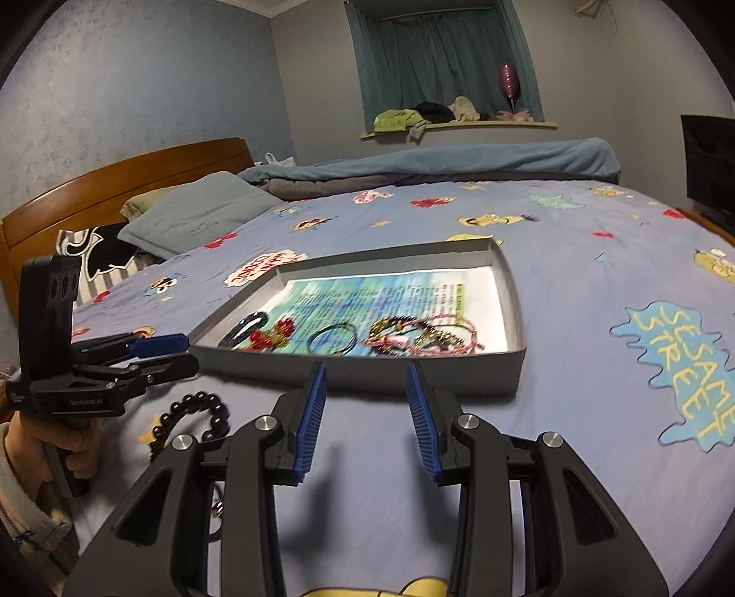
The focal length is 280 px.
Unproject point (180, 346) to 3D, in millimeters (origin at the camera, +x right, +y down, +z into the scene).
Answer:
(-168, 42, 217)

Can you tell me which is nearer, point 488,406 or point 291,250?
point 488,406

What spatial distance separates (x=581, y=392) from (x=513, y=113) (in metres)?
2.774

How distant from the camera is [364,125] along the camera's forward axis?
6.698 feet

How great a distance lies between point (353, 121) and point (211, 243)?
189.9 cm

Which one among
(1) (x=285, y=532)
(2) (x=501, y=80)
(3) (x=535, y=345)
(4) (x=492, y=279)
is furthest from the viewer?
(2) (x=501, y=80)

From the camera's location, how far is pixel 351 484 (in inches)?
4.82

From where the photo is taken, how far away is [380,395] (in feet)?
0.575

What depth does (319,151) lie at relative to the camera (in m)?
2.276

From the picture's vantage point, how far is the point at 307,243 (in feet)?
1.928

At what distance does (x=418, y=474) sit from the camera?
12.0cm

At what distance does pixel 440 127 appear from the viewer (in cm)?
188.7

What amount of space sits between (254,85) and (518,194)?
2220mm

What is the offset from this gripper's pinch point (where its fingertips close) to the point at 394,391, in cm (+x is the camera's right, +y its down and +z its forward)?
(1.8, 2.0, 4.2)

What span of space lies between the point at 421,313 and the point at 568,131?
2.373 m

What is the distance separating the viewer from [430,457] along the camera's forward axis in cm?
7.2

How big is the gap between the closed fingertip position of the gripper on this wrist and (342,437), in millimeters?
50

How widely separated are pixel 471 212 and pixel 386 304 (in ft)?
1.300

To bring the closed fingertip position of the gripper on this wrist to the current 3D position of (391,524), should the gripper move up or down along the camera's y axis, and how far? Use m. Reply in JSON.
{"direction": "down", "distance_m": 0.066}

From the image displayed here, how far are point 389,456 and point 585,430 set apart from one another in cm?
11.1

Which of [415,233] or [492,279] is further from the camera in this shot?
[415,233]

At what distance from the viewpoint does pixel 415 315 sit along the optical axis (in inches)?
10.04

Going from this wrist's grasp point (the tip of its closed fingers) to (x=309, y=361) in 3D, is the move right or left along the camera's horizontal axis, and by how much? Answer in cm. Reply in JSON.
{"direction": "left", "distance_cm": 3.6}

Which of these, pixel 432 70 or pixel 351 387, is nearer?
pixel 351 387

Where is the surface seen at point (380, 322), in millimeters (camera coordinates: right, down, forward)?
(14, 18, 246)

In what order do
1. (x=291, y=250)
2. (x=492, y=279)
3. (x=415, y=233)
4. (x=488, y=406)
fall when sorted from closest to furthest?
(x=488, y=406) → (x=492, y=279) → (x=415, y=233) → (x=291, y=250)

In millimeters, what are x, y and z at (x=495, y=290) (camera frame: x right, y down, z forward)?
(128, -10, 253)
